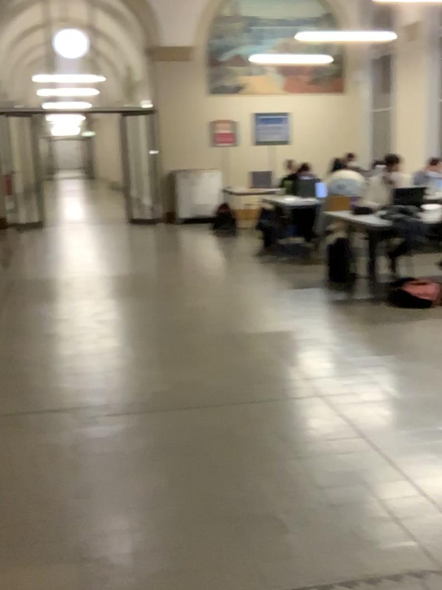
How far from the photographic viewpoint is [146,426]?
463 centimetres

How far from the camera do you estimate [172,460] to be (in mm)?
4125

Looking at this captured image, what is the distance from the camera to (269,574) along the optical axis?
9.82ft

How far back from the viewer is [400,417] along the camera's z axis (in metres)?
4.65

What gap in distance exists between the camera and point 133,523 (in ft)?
11.3

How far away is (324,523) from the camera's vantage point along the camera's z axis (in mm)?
3384

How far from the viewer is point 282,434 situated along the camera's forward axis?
4453 millimetres
